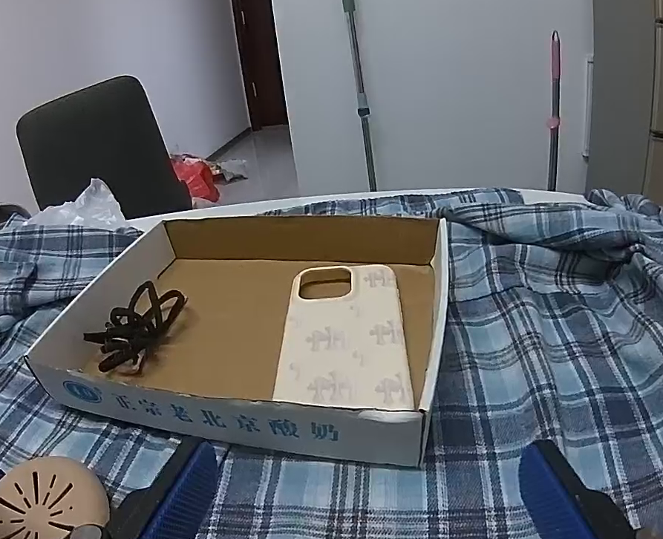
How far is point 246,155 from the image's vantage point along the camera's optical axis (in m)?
3.461

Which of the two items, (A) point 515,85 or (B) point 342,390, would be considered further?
(A) point 515,85

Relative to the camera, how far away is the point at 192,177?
2454mm

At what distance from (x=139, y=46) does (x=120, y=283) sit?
109.85 inches

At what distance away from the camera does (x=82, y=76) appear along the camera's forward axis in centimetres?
201.4

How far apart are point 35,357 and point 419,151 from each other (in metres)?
1.292

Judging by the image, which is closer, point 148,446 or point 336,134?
point 148,446

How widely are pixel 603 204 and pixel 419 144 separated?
100.1cm

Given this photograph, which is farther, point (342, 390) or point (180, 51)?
point (180, 51)

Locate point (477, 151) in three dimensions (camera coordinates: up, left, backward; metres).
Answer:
(0.373, -0.445, -1.334)

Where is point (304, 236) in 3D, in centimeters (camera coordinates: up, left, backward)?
(2.6, 2.1, -35.3)

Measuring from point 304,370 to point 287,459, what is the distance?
5.2cm

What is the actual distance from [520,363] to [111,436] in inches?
9.33

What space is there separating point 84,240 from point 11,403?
17.2 centimetres

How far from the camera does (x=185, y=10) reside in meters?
2.904

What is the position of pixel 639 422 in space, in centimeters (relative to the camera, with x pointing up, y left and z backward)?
(-7.6, -16.1, -18.9)

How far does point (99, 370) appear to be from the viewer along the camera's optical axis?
0.275 meters

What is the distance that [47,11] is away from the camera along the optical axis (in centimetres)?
166.9

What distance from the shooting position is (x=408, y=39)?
121.0 centimetres

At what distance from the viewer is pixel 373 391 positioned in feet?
0.728

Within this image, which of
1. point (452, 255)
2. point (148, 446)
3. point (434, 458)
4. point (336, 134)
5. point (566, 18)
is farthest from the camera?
point (336, 134)

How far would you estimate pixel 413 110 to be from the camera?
4.307ft

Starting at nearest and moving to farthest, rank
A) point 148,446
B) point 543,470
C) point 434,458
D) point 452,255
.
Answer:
point 543,470 → point 434,458 → point 148,446 → point 452,255
